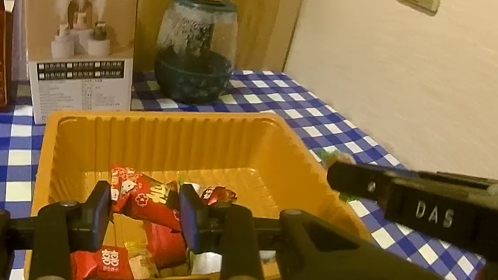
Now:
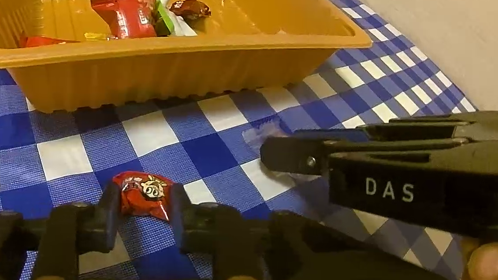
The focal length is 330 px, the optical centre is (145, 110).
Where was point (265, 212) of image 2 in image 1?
out of view
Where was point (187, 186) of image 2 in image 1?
out of view
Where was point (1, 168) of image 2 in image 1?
out of view
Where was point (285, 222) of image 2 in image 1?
on the gripper
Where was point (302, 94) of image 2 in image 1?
out of view
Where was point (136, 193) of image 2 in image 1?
out of view
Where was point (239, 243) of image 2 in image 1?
on the gripper
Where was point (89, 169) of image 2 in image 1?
out of view
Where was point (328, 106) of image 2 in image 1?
out of view
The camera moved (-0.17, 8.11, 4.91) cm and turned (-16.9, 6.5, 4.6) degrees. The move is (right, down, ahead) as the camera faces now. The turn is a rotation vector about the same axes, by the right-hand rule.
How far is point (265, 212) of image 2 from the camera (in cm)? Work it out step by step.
Same point in image 1: out of view, so can't triangulate
Depth by eye ~ 17.1 cm
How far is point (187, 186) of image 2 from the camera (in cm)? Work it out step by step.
Same point in image 1: out of view, so can't triangulate
Depth by eye ~ 17.9 cm
